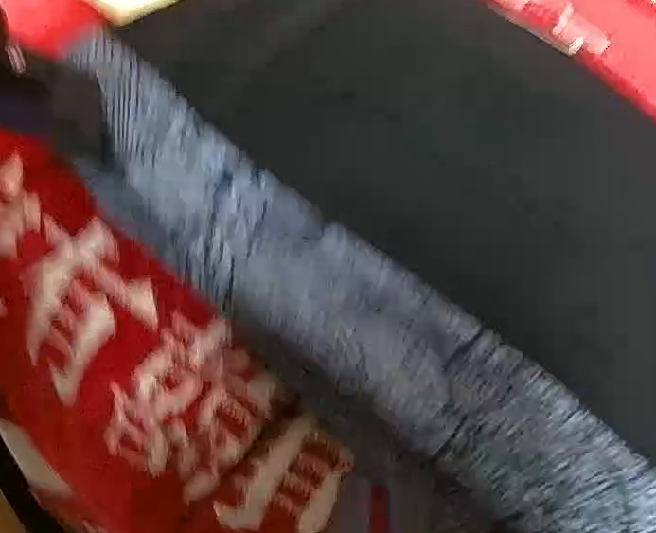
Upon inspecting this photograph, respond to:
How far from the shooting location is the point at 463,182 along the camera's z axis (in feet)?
0.549

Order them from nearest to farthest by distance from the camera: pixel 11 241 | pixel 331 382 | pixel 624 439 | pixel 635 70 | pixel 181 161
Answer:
1. pixel 624 439
2. pixel 331 382
3. pixel 181 161
4. pixel 11 241
5. pixel 635 70

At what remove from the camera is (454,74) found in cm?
19.3

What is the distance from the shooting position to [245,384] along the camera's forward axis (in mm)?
179

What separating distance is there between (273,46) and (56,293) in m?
0.122

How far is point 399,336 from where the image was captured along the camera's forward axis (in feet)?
0.495

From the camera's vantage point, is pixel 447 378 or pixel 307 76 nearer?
pixel 447 378

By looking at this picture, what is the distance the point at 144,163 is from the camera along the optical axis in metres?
0.191

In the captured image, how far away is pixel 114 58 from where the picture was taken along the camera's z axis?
0.206 metres

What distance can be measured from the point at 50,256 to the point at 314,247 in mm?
114

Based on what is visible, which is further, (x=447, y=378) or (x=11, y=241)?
(x=11, y=241)

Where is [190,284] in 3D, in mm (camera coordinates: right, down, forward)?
(-46, 5, 191)

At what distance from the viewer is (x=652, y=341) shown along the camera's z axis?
0.141 meters

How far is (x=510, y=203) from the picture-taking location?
0.534ft

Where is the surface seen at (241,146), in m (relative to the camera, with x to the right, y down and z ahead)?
(-0.028, -0.039, 0.183)

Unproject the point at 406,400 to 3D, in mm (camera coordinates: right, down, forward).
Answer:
(20, 34, 145)

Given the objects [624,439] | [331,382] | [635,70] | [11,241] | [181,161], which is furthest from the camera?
[635,70]

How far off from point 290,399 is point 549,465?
0.266ft

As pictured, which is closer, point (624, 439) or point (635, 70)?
point (624, 439)

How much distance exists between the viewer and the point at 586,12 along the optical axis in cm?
33.2

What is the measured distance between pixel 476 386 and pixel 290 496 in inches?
2.60

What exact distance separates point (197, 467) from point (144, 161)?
0.336 ft

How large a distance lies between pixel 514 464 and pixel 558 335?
36 mm
